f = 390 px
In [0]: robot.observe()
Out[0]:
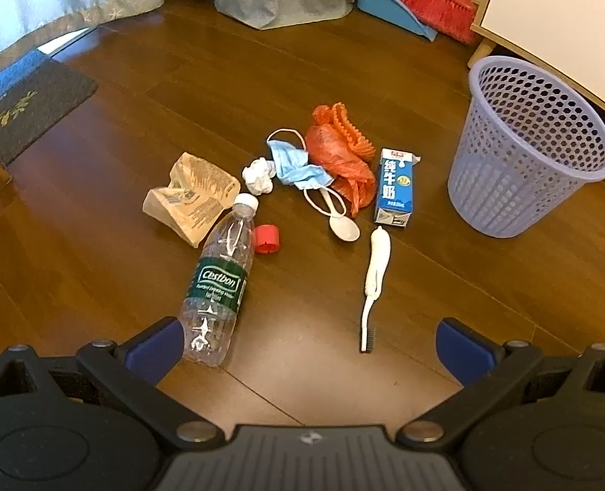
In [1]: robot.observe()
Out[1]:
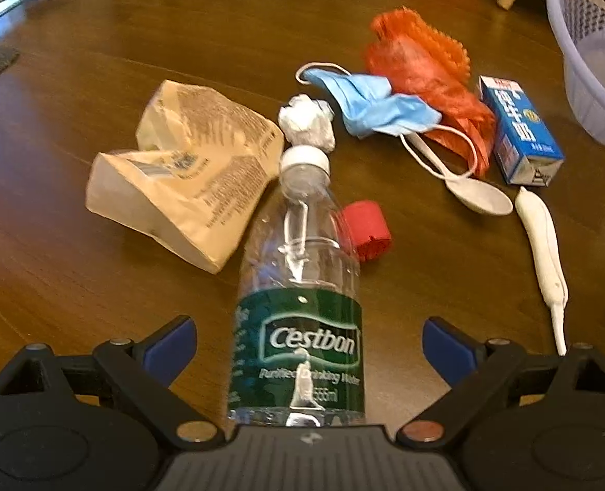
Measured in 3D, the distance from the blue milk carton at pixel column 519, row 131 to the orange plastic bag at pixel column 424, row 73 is 99 mm.
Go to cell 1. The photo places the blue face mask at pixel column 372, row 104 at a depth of 291 mm.
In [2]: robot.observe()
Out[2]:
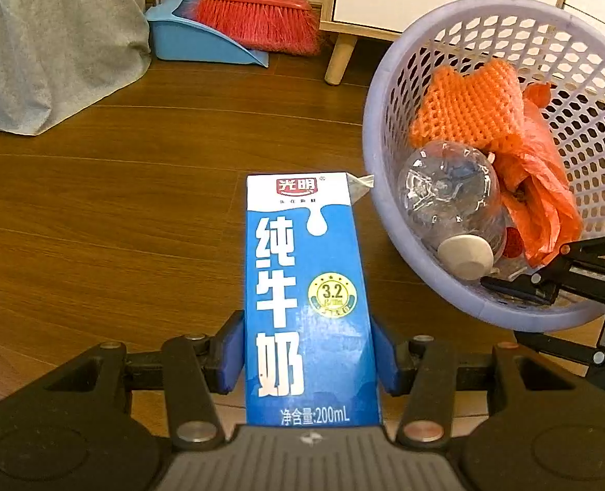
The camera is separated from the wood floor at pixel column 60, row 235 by 382 mm.
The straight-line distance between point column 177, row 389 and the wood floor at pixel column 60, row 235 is 400 mm.
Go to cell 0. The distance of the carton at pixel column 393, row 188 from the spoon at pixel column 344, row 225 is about 91 mm.
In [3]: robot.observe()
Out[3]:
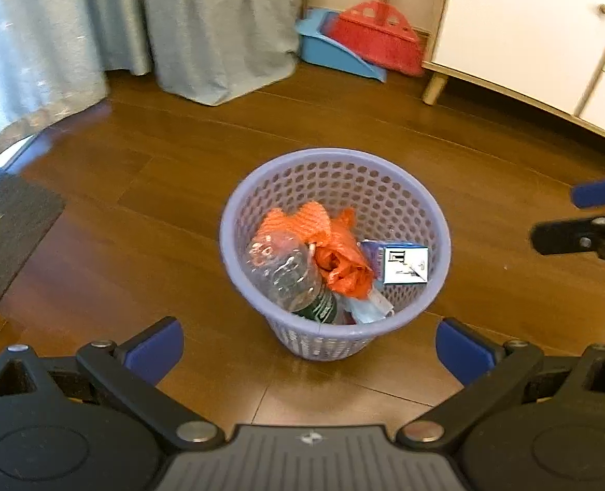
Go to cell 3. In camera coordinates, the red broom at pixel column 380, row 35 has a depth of 909 mm.
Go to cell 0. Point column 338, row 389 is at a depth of 434 mm.
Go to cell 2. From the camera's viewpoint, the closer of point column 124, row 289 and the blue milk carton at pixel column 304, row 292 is the blue milk carton at pixel column 304, row 292.
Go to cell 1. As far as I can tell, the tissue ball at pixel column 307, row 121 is 272 mm from the camera.
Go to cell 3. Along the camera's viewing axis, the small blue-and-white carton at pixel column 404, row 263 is 377 mm out.
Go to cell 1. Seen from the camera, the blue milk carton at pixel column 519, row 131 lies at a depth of 287 mm.
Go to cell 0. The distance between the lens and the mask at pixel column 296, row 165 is 556 mm.
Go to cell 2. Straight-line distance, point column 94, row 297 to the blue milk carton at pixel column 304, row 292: 290 mm.
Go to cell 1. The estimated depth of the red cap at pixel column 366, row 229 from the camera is 229 mm.
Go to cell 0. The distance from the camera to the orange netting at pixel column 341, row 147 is 552 mm.
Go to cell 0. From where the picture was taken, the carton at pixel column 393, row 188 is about 541 mm away.
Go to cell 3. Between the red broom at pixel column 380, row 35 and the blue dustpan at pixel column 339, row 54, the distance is 134 mm.
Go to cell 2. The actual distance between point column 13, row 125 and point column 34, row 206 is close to 217 mm.
